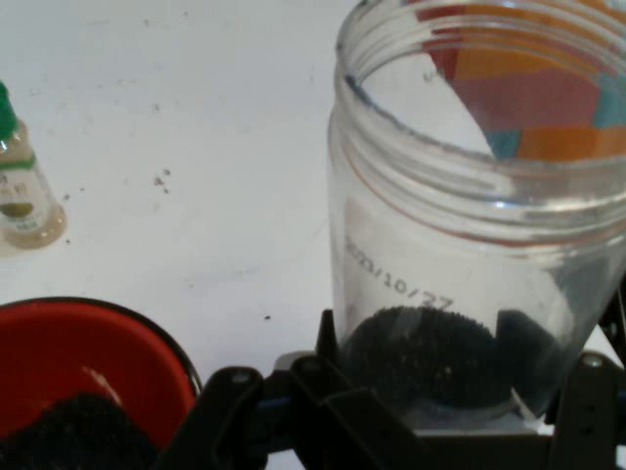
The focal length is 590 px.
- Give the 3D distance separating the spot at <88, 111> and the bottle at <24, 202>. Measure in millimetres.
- It comes to 152 millimetres.
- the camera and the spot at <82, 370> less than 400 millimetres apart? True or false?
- true
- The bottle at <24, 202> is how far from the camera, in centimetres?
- Roughly 35.4 centimetres from the viewpoint.
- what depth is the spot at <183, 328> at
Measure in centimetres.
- Roughly 33.1 centimetres from the viewpoint.
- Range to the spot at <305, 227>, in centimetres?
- 38.1 centimetres, roughly.
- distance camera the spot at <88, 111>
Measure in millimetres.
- I'd say 483 millimetres.
